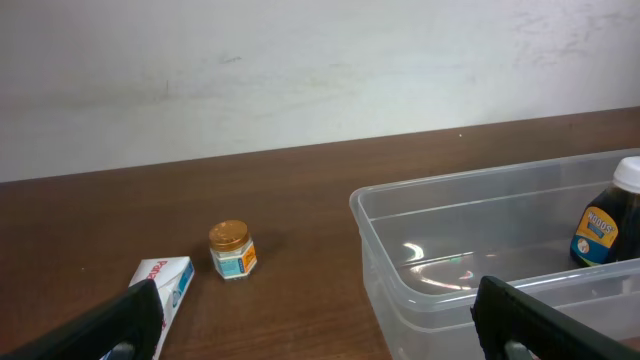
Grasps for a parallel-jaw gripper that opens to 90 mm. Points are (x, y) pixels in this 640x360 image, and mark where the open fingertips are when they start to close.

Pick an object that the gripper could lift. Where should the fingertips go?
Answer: [[211, 268], [254, 240]]

